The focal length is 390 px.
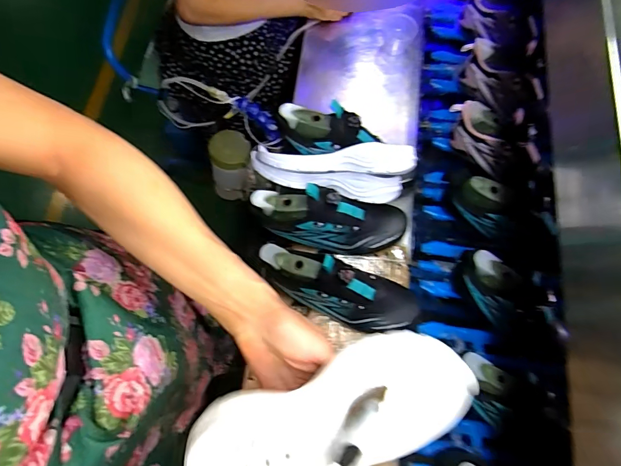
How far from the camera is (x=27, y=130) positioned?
27.7 centimetres

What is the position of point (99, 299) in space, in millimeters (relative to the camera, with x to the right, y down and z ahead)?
(-181, 57, 333)

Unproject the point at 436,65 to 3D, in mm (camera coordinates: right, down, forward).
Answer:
(247, -328, 759)

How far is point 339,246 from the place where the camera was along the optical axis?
23.95 inches

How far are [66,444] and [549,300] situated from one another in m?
0.57

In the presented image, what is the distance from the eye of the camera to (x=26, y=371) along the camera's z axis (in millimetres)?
205

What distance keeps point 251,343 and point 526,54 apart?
2.049 ft

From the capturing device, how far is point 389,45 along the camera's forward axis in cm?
72.6

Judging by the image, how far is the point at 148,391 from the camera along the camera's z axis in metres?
0.34

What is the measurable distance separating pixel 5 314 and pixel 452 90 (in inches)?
29.62

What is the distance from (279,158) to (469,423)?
487 millimetres

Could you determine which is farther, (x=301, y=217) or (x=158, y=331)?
(x=301, y=217)

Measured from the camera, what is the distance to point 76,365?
319 millimetres

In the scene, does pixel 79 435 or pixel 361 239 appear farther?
pixel 361 239

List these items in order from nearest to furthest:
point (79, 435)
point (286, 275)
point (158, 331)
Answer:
point (79, 435) < point (158, 331) < point (286, 275)

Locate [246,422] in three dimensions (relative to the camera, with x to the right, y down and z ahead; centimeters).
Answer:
(-5.3, 15.6, 31.9)

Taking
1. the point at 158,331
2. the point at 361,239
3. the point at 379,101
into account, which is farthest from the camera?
the point at 379,101

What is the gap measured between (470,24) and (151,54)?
0.76 meters

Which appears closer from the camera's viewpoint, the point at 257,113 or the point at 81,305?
the point at 81,305

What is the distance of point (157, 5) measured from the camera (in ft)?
3.58

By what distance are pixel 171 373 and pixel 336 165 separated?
339 millimetres

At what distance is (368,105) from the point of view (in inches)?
28.35

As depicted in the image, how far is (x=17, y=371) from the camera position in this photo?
198 mm
